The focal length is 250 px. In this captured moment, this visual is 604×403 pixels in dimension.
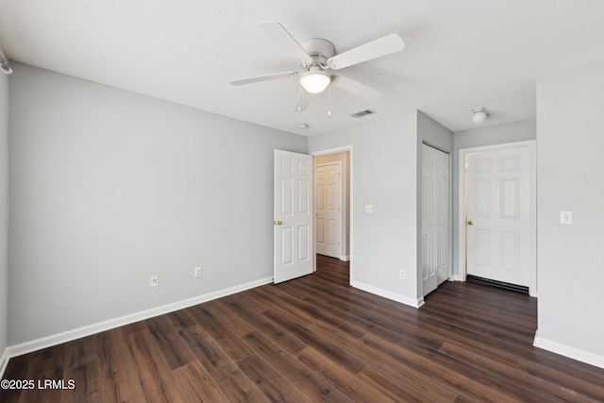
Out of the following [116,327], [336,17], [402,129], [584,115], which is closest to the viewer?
[336,17]

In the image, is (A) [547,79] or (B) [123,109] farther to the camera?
(B) [123,109]

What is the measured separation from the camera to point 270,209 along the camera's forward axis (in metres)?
3.82

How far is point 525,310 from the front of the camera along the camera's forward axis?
291cm

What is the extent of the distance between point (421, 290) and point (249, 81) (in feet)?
9.66

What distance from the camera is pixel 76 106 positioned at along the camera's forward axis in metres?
2.29

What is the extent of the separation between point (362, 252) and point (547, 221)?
1.96 m

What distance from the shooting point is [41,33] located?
168 centimetres

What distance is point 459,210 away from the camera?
3.93 metres

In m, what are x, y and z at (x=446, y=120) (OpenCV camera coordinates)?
(1.94, -1.08, 3.38)

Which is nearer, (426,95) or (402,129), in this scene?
(426,95)

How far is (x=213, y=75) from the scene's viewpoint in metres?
2.20

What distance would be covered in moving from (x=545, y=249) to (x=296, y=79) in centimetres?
257

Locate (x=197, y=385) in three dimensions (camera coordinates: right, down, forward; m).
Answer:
(-0.73, 1.28, 1.76)

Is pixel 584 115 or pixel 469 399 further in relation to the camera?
pixel 584 115

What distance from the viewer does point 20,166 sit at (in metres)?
2.07

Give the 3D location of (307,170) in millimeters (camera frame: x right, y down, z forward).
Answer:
(86, -513, 4172)

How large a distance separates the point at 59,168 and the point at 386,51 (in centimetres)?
277

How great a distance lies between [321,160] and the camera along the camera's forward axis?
5473 mm

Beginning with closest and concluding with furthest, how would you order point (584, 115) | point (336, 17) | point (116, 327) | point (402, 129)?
point (336, 17) → point (584, 115) → point (116, 327) → point (402, 129)

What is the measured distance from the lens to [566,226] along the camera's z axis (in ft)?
6.70

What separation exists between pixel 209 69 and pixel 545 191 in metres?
2.99

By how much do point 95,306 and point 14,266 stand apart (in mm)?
690
